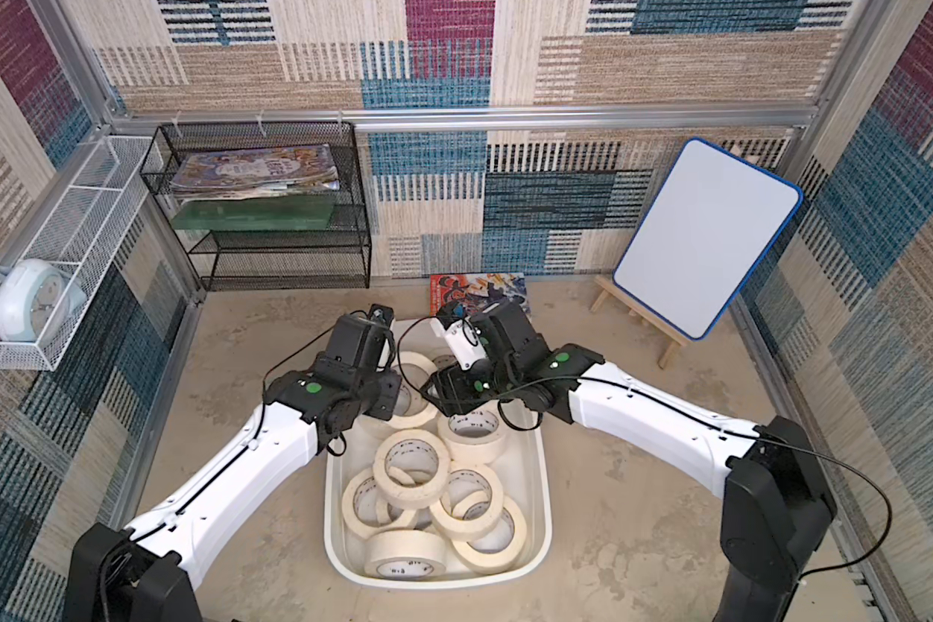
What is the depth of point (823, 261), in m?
0.993
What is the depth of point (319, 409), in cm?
56.8
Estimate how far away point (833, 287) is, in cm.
97.3
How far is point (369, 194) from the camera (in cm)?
111.1
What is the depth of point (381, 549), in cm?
78.0
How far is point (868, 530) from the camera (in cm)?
89.9
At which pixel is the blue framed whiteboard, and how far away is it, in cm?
(712, 214), 87.7 cm
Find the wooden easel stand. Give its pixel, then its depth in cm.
(624, 301), 109.2 cm
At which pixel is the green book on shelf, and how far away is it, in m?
(291, 211), 1.029 m
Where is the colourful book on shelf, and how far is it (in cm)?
(295, 168), 87.2 cm
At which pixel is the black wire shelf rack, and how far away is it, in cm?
(285, 200), 83.1 cm
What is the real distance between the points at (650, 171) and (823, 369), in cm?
47.5
